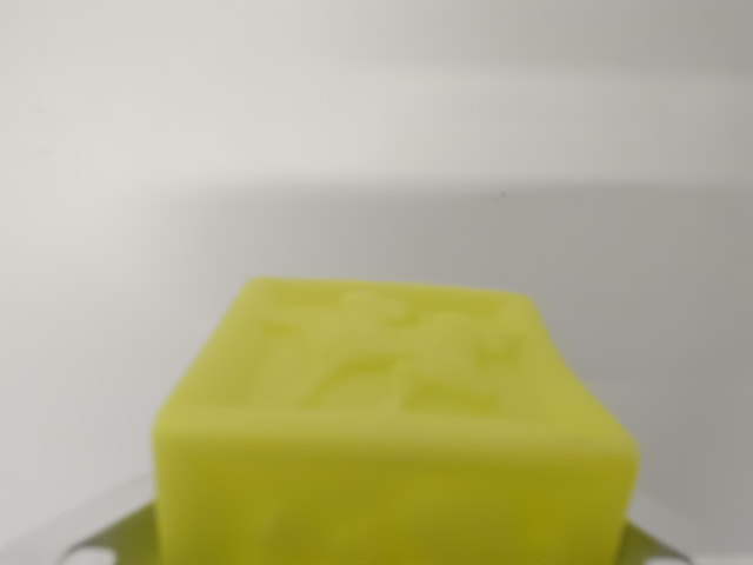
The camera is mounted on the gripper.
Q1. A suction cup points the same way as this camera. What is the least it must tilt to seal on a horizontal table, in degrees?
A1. About 16°

